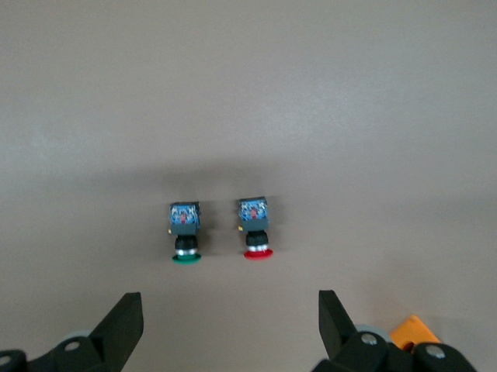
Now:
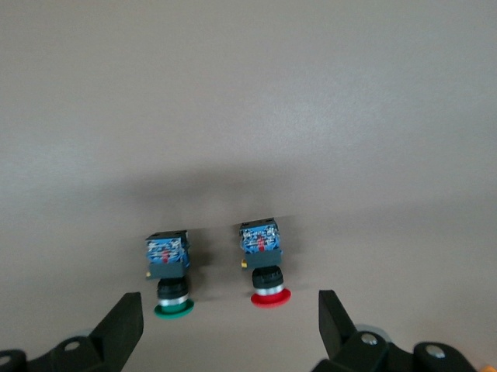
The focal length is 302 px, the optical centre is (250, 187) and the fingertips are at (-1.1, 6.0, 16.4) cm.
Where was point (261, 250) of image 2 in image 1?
[254, 218]
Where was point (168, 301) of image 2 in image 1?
[183, 251]
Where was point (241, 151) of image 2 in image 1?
[244, 146]
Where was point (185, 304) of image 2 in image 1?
[195, 255]
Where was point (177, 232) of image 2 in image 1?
[192, 202]
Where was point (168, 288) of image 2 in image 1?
[183, 242]
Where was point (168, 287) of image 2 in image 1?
[183, 241]
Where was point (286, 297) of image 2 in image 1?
[270, 255]
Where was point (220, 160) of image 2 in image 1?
[227, 151]
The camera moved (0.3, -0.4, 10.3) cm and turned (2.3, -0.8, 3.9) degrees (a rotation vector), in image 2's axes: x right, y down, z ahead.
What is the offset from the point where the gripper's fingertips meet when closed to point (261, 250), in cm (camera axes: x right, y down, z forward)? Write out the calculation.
Same point in image 1: (254, 218)
Lens distortion: small
With the camera's turn undone = (254, 218) rotated by (-2.3, 0.8, -3.9) degrees = (261, 230)
Parallax in y = 230 - 250 = -20 px
Pixels from centre = 230 - 187 = 43 px
Depth = (focal length * move down - pixels from centre * move ahead) / parallax = (302 * (-0.4) - 43 * 10.3) / (-20) = (-120.8 - 442.9) / (-20) = -563.7 / (-20) = 28.2 cm
Right of the camera = (x - centre x) * depth / focal length = (261 - 250) * 28.2 / 302 = 1.0 cm
Down from the camera = (y - centre y) * depth / focal length = (250 - 187) * 28.2 / 302 = 5.9 cm
From the fingertips = (right, down, depth) - fingertips = (1.0, 5.9, 28.2) - (-1.1, 6.0, 16.4) = (2.1, -0.1, 11.8) cm
If I closed now, would that point be between the fingertips? no
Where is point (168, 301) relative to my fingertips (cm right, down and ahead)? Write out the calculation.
Same point in image 1: (183, 251)
Lens distortion: small
With the camera's turn undone = (183, 251) rotated by (-2.3, 0.8, -3.9) degrees = (192, 268)
Parallax in y = 268 - 301 = -33 px
Pixels from centre = 268 - 187 = 81 px
Depth = (focal length * move down - pixels from centre * move ahead) / parallax = (302 * (-0.4) - 81 * 10.3) / (-33) = (-120.8 - 834.3) / (-33) = -955.1 / (-33) = 28.9 cm
Right of the camera = (x - centre x) * depth / focal length = (168 - 250) * 28.9 / 302 = -7.8 cm
Down from the camera = (y - centre y) * depth / focal length = (301 - 187) * 28.9 / 302 = 10.9 cm
From the fingertips = (right, down, depth) - fingertips = (-7.8, 10.9, 28.9) - (-1.1, 6.0, 16.4) = (-6.7, 4.9, 12.5) cm
If I closed now, would that point be between the fingertips? no
